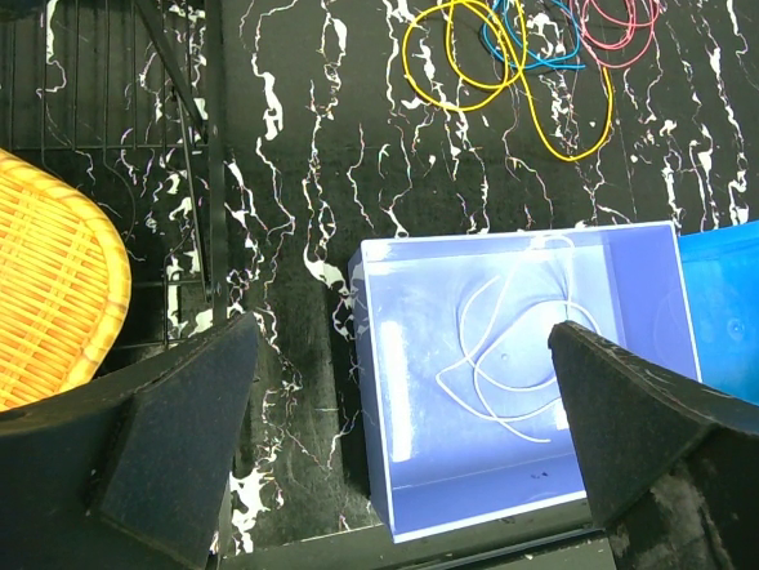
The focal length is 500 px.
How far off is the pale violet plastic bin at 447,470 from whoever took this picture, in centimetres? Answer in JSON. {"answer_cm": 35.1}
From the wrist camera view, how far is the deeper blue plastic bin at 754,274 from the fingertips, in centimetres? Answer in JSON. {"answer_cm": 43.8}
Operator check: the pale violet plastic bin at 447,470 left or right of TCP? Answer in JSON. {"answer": "right"}
